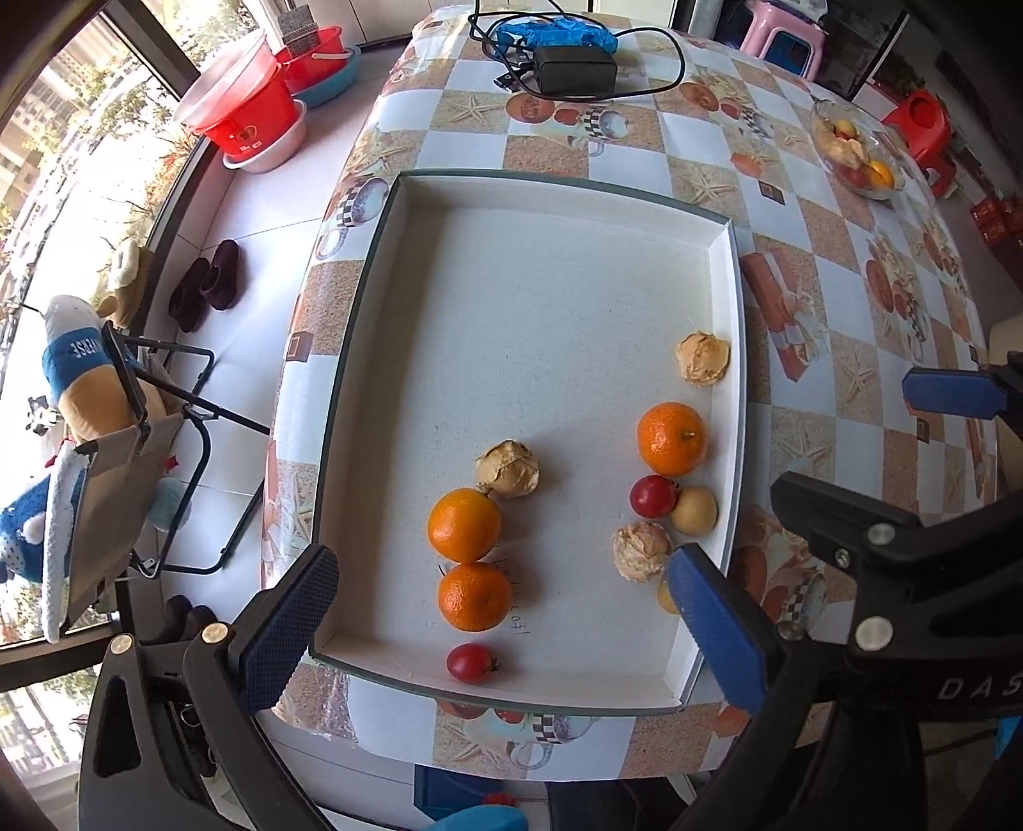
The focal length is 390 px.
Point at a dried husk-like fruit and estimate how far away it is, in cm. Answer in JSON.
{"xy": [507, 469], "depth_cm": 18.0}
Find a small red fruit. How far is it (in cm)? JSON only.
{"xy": [472, 662], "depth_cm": 17.7}
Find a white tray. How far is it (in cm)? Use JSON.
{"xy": [544, 186], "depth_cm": 19.7}
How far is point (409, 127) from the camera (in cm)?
23.6
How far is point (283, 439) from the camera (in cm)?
21.6
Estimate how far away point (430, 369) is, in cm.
21.3
